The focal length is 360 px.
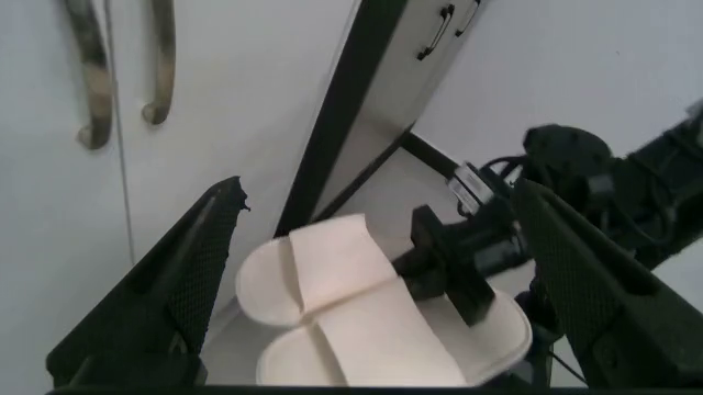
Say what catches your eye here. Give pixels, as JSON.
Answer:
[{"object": "handles", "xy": [100, 86]}]

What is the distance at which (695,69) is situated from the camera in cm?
89.3
